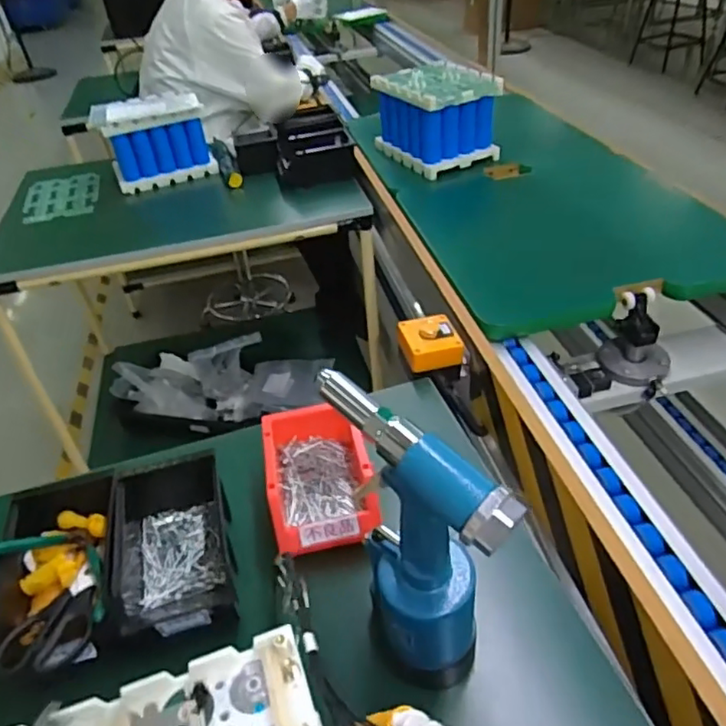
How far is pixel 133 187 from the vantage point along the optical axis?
153.0cm

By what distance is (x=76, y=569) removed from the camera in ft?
2.03

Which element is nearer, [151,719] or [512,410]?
[151,719]

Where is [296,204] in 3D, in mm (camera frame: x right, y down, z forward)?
(-163, -391, 1486)

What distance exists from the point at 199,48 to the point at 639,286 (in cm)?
142.6

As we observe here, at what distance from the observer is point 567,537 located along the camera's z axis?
665 mm

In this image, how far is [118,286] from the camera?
2690mm

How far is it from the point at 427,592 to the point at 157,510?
35.5 centimetres

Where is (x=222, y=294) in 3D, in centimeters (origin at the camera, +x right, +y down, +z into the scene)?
(-58.2, -28.4, 250.1)

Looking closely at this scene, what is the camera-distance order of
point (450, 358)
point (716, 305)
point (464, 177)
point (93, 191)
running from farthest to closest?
point (93, 191) > point (464, 177) > point (716, 305) > point (450, 358)

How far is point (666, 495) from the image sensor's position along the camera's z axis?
4.311ft

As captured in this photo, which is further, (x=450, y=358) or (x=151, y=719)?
(x=450, y=358)

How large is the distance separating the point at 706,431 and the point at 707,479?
4.53 inches

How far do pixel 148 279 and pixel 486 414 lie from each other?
2106 mm

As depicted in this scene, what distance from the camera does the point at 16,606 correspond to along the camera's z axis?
59.6cm

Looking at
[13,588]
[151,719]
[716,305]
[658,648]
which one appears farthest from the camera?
[716,305]

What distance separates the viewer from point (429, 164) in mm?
1328

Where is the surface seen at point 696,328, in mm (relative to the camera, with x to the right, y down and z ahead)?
(612, -64, 1109)

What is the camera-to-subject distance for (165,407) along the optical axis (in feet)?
5.63

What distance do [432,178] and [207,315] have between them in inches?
56.69

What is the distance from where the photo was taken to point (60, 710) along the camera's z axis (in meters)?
0.36

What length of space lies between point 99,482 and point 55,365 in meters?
1.77

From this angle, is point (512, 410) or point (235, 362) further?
point (235, 362)
